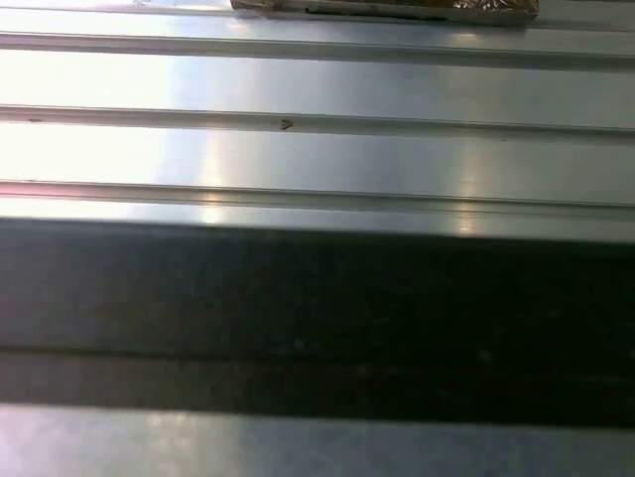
distance from camera to the point at x=475, y=155?
(a) 20.0 centimeters (b) 41.7 centimeters (c) 87.0 centimeters (d) 181.1 centimeters
(a)
Please report the distance between the lens and the ribbed metal table seen at x=317, y=150.
(a) 20.1 centimeters (b) 10.2 centimeters
(a)
What is the depth value of the point at x=509, y=53?
(a) 9.6 centimeters (b) 43.9 centimeters (c) 20.5 centimeters
(c)
Is the point at x=189, y=81 more distant from the camera than 50 centimeters?
(a) No (b) Yes
(a)
